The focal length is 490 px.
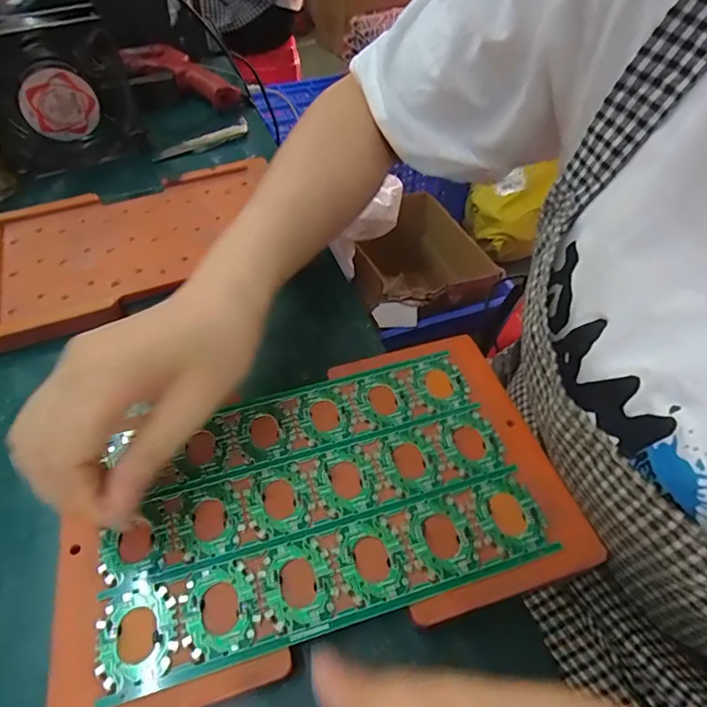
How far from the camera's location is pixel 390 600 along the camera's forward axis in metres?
0.218

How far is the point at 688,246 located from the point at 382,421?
0.522 feet

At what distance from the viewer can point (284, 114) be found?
3.973 feet

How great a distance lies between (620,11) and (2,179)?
0.464m

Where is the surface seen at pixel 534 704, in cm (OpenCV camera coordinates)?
(5.5, 10.7, 15.8)

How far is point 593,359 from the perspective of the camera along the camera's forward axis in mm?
216

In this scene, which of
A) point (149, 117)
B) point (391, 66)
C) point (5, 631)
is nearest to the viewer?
point (5, 631)

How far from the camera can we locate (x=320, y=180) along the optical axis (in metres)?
0.308

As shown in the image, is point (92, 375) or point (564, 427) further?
point (564, 427)

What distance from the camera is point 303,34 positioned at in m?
2.355

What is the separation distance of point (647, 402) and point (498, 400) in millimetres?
87

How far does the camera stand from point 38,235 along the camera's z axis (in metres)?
0.367

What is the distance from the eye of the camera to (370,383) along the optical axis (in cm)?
28.7

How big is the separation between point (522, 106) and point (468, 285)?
744mm

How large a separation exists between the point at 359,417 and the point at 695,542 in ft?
0.502

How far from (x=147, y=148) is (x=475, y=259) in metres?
0.920

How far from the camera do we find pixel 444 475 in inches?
9.98

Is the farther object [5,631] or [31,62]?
[31,62]

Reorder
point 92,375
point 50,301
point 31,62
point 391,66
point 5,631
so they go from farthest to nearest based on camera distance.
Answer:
point 31,62 → point 50,301 → point 391,66 → point 5,631 → point 92,375

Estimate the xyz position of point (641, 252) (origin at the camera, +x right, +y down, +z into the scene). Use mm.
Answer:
(115, -41, 199)

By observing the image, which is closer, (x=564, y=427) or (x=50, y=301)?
(x=564, y=427)

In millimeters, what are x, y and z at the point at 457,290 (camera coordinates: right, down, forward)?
(208, -129, 988)

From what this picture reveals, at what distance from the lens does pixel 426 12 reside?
0.930 feet
